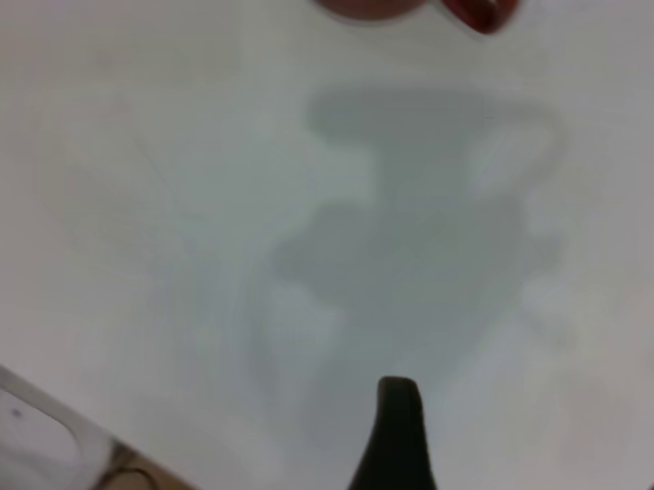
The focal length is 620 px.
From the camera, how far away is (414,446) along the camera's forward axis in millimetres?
99

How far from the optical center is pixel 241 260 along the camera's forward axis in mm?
362

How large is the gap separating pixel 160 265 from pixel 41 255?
2.60 inches

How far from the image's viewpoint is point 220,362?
0.37 meters

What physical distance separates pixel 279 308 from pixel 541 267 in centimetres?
15.9

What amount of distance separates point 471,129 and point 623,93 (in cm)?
9.0

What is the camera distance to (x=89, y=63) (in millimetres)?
338

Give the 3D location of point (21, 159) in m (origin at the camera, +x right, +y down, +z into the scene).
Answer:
(-0.164, -0.050, 0.344)

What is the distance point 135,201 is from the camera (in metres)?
0.35

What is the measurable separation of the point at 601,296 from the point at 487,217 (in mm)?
87

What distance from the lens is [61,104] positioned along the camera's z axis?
1.118 feet

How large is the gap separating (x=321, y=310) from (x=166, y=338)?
0.09 metres

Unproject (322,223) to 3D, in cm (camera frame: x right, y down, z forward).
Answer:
(0.1, -1.6, 36.1)

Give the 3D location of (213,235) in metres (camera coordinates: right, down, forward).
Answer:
(-0.063, -0.009, 0.358)

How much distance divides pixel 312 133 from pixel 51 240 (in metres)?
0.16

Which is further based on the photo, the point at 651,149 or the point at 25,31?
the point at 651,149

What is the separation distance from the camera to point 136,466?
1.254 feet

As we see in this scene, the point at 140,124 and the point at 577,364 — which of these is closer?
the point at 140,124

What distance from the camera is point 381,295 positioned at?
1.219 ft

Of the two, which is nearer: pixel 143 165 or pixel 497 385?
pixel 143 165

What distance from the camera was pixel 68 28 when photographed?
1.099ft
